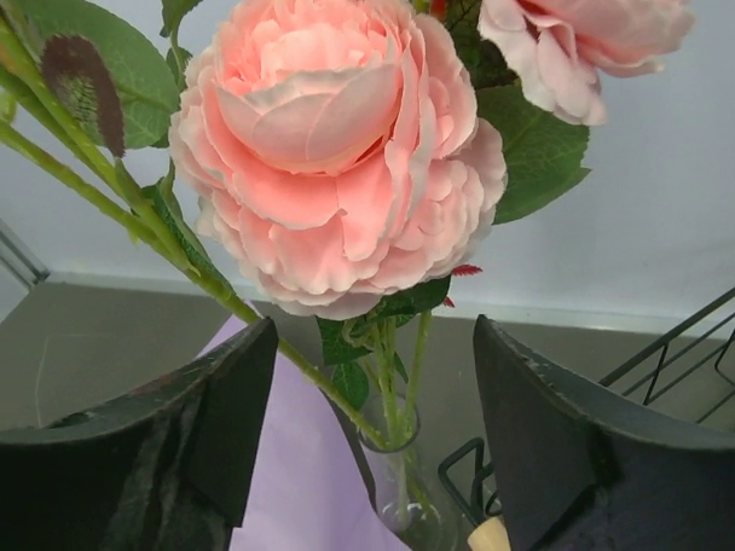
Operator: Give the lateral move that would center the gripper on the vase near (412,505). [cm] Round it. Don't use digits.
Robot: Right two centimetres
